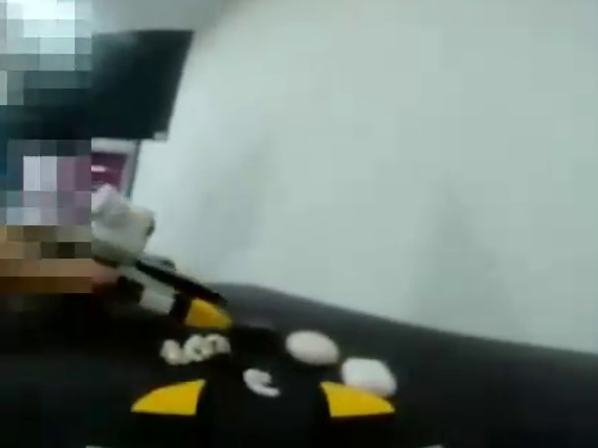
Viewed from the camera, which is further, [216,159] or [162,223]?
[162,223]

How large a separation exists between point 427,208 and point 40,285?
0.661 m

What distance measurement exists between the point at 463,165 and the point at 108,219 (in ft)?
2.035

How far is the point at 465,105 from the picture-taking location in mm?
536

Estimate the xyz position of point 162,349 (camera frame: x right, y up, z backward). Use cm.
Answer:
(-12.2, -11.3, -22.8)

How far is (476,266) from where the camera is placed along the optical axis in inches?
19.58

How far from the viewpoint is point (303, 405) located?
0.187m

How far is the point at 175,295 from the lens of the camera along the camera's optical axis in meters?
0.279

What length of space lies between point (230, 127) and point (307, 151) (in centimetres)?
48.2

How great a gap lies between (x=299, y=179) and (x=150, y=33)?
64.9cm

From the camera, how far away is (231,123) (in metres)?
1.164

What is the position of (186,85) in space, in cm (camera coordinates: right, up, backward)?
(-68.1, 89.9, -161.3)

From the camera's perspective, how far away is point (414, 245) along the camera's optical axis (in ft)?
1.967

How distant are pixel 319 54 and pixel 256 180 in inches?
19.34

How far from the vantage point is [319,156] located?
81.9 cm

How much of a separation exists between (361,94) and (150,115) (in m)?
0.567

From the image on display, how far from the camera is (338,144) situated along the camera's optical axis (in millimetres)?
776

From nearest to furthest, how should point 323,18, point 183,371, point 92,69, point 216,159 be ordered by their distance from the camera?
point 183,371 < point 92,69 < point 323,18 < point 216,159

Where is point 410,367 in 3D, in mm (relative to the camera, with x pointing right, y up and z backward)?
(132, -159, -290)

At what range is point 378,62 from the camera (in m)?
0.704

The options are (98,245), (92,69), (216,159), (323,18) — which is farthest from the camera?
(216,159)

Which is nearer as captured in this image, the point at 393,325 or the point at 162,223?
the point at 393,325
